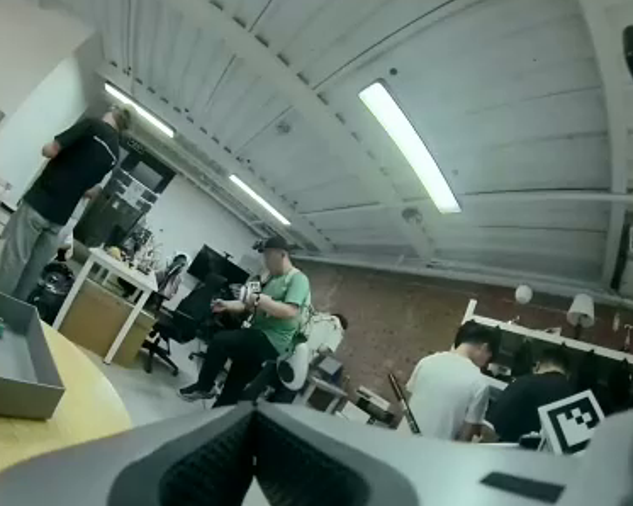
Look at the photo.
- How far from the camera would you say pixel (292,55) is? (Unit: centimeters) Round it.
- Around 188 centimeters
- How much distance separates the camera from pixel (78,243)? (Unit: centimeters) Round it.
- Around 333 centimeters
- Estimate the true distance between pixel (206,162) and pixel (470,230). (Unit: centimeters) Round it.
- Around 405 centimeters
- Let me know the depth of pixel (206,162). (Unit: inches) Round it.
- Around 161 inches
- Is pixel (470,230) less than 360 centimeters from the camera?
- Yes
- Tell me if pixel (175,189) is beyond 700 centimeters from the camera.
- No
